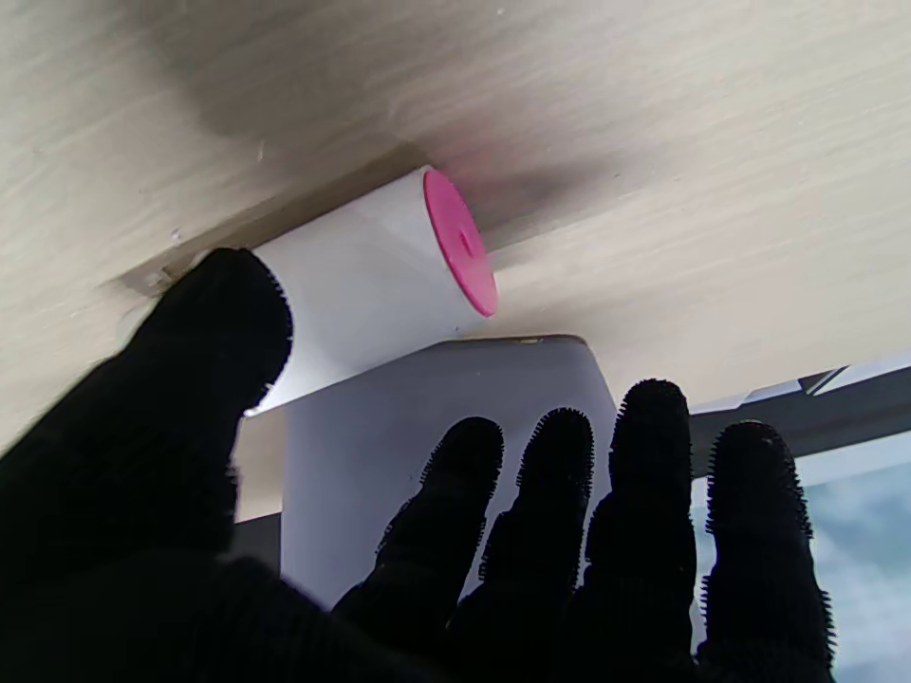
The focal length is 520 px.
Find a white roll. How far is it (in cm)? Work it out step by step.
Location: (380, 268)
Endpoints: (324, 215), (381, 363)
Apparent span = √((381 - 324)² + (363 - 215)²) = 159 px
Real span ≈ 4.0 cm
Depth = focal length · real span / apparent span = 520 · 4.0 / 159 = 13.1 cm
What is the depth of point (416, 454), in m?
0.201
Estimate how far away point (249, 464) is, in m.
0.330
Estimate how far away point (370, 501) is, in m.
0.189
